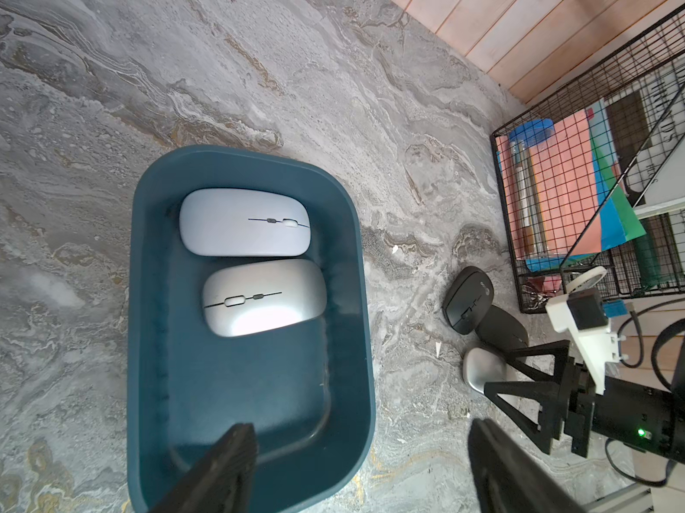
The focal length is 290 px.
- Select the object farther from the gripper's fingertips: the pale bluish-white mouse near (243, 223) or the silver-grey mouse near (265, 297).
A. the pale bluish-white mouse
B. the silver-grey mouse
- A.
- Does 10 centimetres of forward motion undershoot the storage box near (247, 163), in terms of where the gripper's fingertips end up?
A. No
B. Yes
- B.
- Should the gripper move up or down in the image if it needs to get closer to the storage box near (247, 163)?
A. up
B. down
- A.
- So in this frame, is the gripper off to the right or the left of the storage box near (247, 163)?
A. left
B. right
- B.
